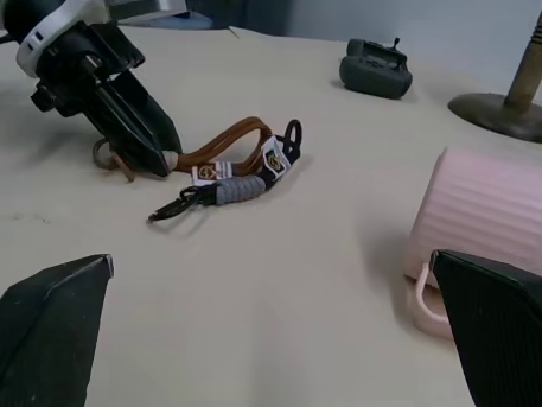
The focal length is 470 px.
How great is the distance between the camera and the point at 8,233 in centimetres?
24.3

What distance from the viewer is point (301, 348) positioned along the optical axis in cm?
20.6

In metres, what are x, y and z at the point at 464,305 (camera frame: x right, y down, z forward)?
(0.038, 0.020, 0.091)

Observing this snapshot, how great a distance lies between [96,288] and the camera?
0.09 meters

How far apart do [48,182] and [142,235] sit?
3.25 inches

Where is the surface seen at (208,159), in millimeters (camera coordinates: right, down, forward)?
(-45, -31, 332)

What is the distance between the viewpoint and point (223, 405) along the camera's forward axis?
0.17m

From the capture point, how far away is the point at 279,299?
232 millimetres

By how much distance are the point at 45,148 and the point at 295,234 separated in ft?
0.62

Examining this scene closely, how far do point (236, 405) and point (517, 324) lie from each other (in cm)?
12.8

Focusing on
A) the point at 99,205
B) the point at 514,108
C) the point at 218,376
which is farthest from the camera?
the point at 514,108

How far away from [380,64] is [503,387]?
58.7cm

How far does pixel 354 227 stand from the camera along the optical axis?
306 mm

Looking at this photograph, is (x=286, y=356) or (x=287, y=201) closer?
(x=286, y=356)

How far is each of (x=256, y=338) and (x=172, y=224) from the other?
0.317 ft

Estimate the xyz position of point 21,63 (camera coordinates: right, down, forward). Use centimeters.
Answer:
(-15.7, -8.8, 29.2)

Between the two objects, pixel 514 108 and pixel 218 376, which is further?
pixel 514 108

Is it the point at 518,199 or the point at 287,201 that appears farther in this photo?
the point at 287,201

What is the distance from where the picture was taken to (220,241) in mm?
267

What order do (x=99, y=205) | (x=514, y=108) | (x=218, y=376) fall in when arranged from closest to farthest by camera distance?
(x=218, y=376)
(x=99, y=205)
(x=514, y=108)

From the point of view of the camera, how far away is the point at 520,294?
74 millimetres

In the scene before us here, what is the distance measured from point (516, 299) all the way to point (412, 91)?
641mm

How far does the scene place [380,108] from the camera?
567mm
